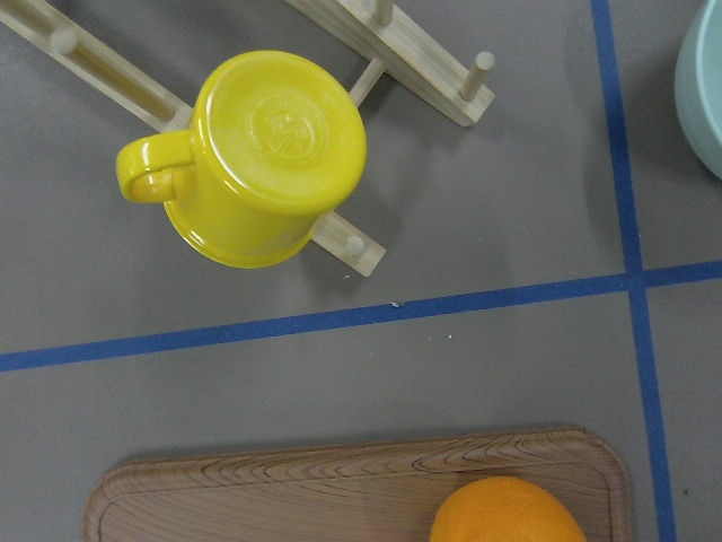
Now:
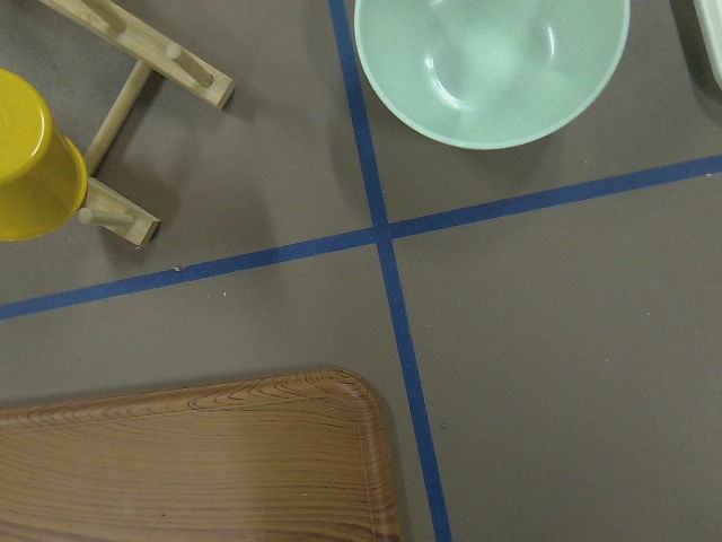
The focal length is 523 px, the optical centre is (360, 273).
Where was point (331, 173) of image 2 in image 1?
[583, 210]
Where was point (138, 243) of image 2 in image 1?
[366, 274]
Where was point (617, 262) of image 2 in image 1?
out of view
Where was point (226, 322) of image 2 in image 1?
[449, 369]
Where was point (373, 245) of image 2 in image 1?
[625, 293]
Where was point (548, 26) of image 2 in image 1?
out of view
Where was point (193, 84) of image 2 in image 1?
[453, 96]
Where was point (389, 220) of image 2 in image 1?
[645, 267]
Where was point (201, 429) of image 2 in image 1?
[425, 494]
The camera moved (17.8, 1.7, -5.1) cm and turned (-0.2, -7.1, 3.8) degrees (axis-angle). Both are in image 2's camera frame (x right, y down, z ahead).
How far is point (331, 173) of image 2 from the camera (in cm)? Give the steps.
In image 1: (583, 210)
Lens distortion: small
With the camera's turn undone = (583, 210) rotated by (0.2, 7.1, -3.8) degrees = (659, 186)
Parallax in x = 659 − 331 = 328 px
Pixels from centre = 659 − 360 = 299 px
Depth = (focal length × move right − pixels from centre × move ahead) ÷ parallax = (523 × 17.8 − 299 × (-5.1)) ÷ 328 = (9309.4 − (-1524.9)) ÷ 328 = 10834.3 ÷ 328 = 33.0 cm
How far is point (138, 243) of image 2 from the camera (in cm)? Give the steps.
In image 1: (366, 274)
Lens distortion: small
With the camera's turn undone = (366, 274) rotated by (0.2, 7.1, -3.8) degrees = (431, 270)
Parallax in x = 431 − 138 = 293 px
Pixels from centre = 431 − 360 = 71 px
Depth = (focal length × move right − pixels from centre × move ahead) ÷ parallax = (523 × 17.8 − 71 × (-5.1)) ÷ 293 = (9309.4 − (-362.1)) ÷ 293 = 9671.5 ÷ 293 = 33.0 cm
